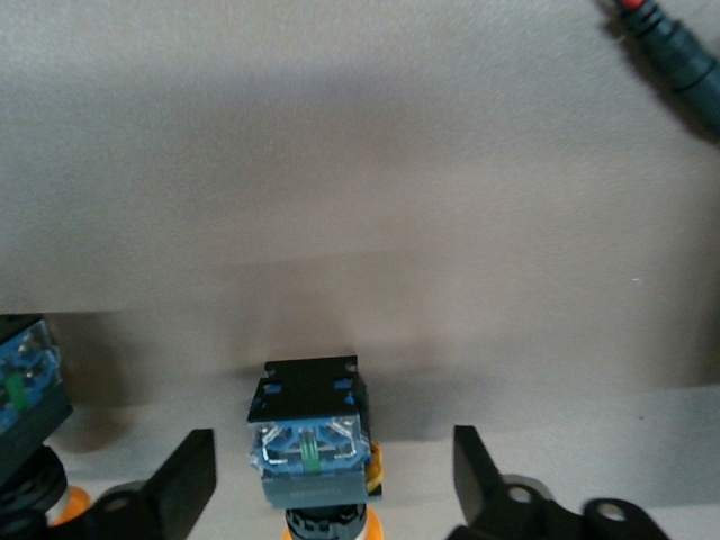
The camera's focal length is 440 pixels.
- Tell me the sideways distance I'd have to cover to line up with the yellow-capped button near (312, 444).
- left 0.5 cm
